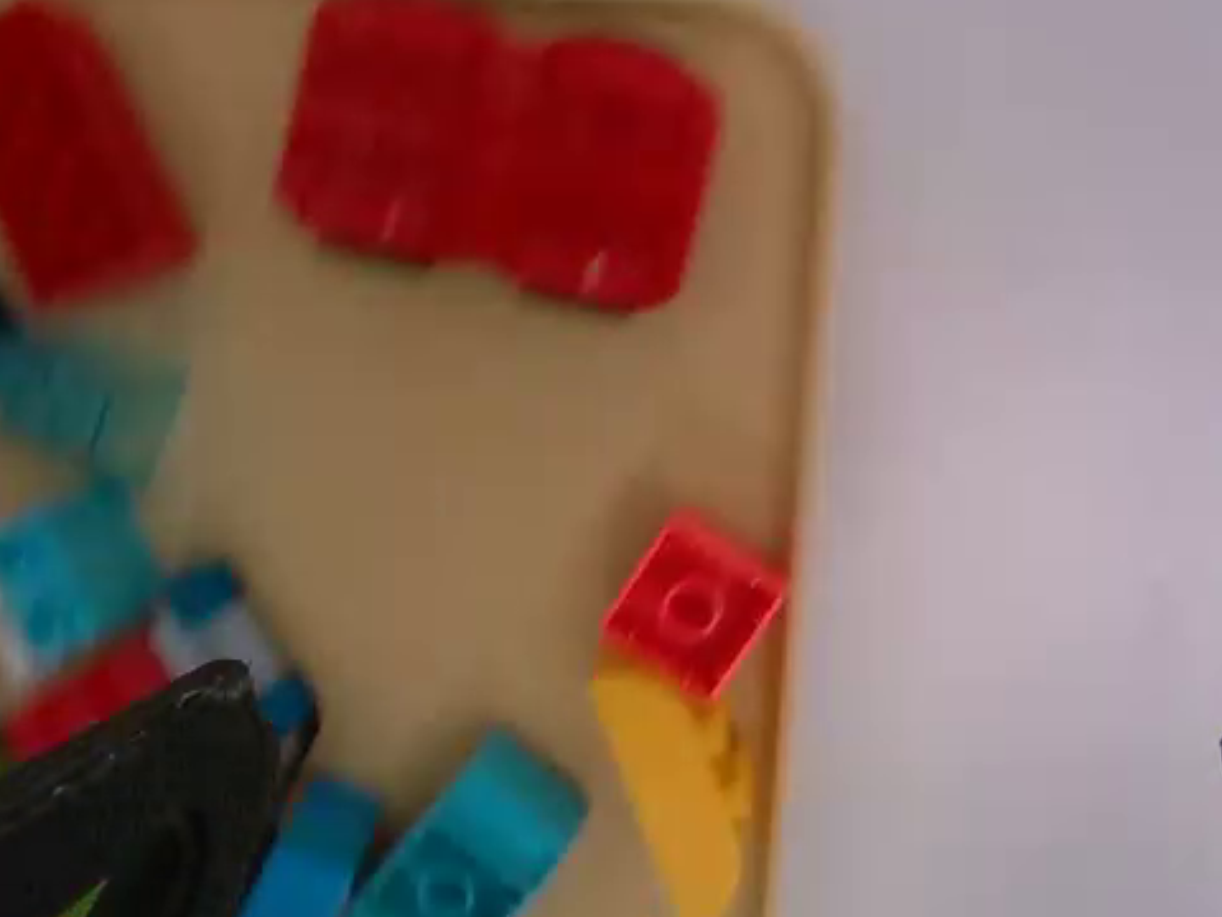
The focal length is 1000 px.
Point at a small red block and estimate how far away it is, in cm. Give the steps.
Pixel: (696, 604)
Opposite edges: (654, 670), (739, 543)
Size in pixels = √((739 - 654)² + (670 - 543)²) = 153 px
Actual size ≈ 3.5 cm
Depth = focal length × actual size / size in pixels = 1000 × 3.5 / 153 = 22.9 cm
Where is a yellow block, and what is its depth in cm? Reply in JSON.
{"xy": [668, 793], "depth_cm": 22.2}
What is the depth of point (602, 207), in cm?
21.9
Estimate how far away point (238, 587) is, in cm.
24.4
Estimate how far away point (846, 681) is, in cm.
25.3
